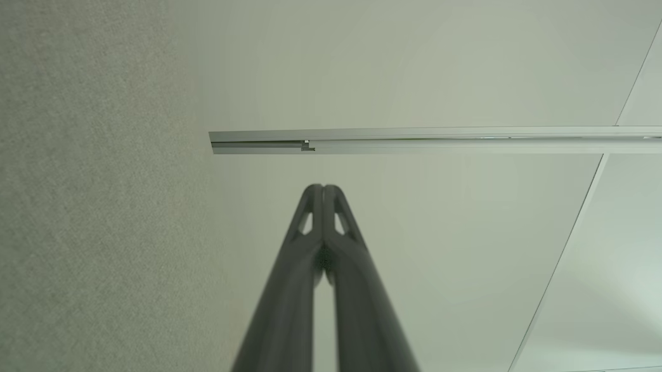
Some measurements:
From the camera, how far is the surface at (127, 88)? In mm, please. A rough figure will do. approximately 241 mm
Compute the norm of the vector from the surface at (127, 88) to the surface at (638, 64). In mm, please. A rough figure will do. approximately 994 mm
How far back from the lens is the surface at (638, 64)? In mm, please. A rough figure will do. approximately 673 mm
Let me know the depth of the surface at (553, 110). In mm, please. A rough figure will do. approximately 730 mm
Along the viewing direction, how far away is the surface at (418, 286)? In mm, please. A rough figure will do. approximately 1033 mm
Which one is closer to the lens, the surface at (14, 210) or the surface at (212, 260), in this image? the surface at (14, 210)
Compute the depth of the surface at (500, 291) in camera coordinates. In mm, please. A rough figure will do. approximately 1062 mm
